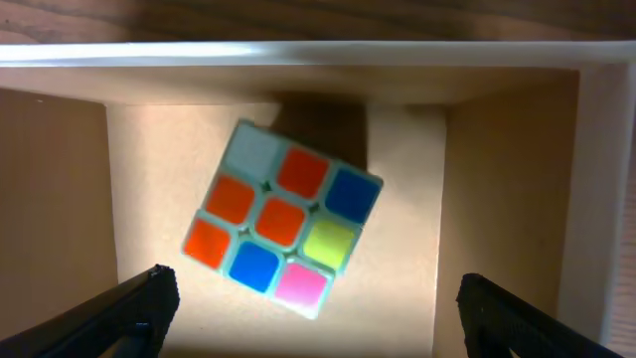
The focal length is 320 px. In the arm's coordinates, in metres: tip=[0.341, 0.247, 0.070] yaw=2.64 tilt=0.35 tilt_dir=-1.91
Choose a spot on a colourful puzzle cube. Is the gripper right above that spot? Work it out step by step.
Colourful puzzle cube: at (281, 219)
Going straight down, the gripper lands at: (318, 270)
Gap right in the picture ~ -0.013 m
Gap up in the picture ~ 0.018 m
Picture right, in the arm's axes = (cos(yaw), sin(yaw)) = (cos(2.64), sin(2.64)) = (-0.877, 0.481)
Picture up, in the arm's axes = (-sin(yaw), cos(yaw)) = (-0.481, -0.877)
Move = gap right * picture right + gap up * picture up = -0.013 * (-0.877, 0.481) + 0.018 * (-0.481, -0.877) = (0.003, -0.022) m
Target = tip + move = (0.341, 0.247) + (0.003, -0.022) = (0.344, 0.225) m
Length of the move = sqrt(0.003**2 + (-0.022)**2) = 0.022 m
Lined up (within 0.02 m)? 0.022 >= 0.02, so no
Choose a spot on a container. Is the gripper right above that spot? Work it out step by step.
Container: at (297, 52)
Going straight down, the gripper lands at: (318, 270)
Gap right in the picture ~ -0.003 m
Gap up in the picture ~ 0.064 m
Picture right, in the arm's axes = (cos(yaw), sin(yaw)) = (cos(2.64), sin(2.64)) = (-0.877, 0.481)
Picture up, in the arm's axes = (-sin(yaw), cos(yaw)) = (-0.481, -0.877)
Move = gap right * picture right + gap up * picture up = -0.003 * (-0.877, 0.481) + 0.064 * (-0.481, -0.877) = (-0.028, -0.058) m
Target = tip + move = (0.341, 0.247) + (-0.028, -0.058) = (0.313, 0.189) m
Length of the move = sqrt((-0.028)**2 + (-0.058)**2) = 0.064 m
Lined up (within 0.02 m)? 0.064 >= 0.02, so no
